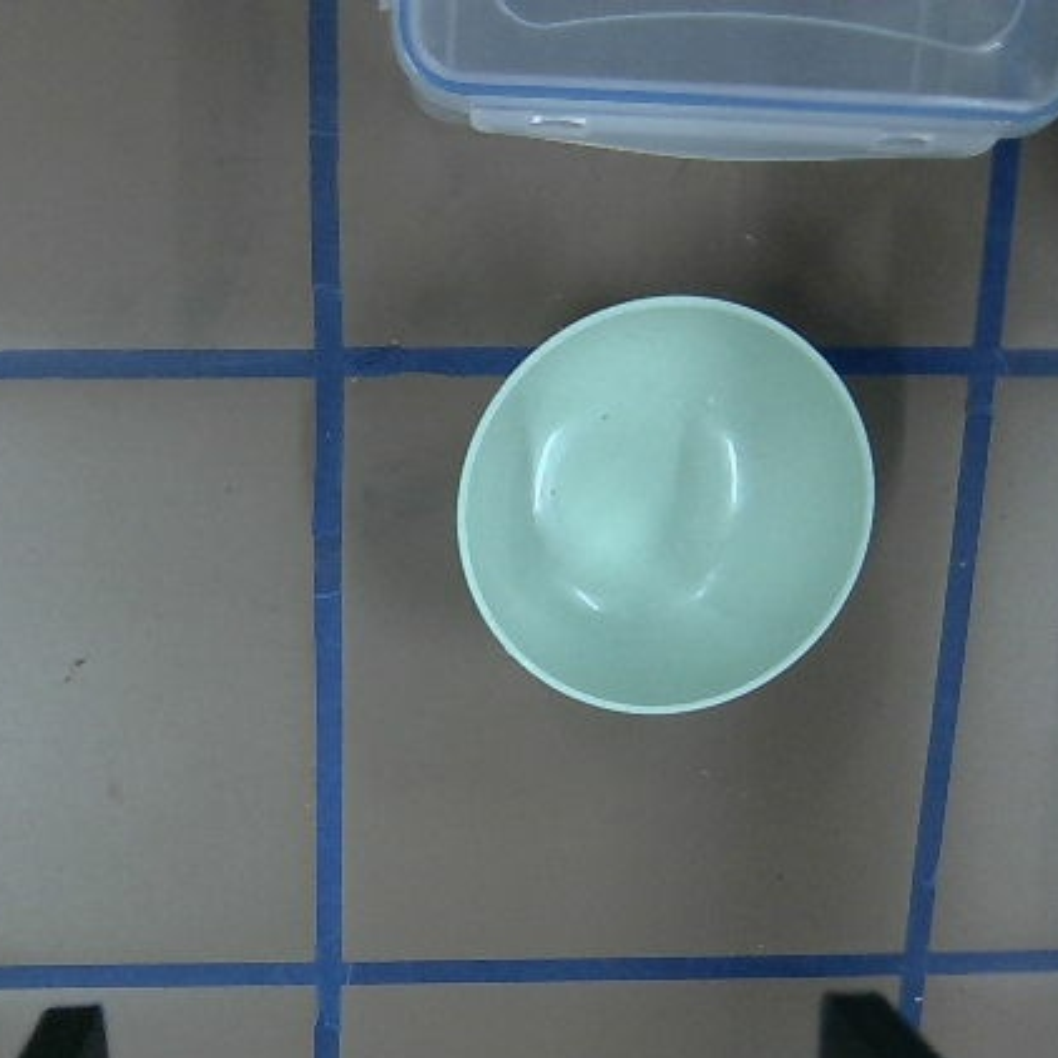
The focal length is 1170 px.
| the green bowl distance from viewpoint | 17 inches |
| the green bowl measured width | 5 inches |
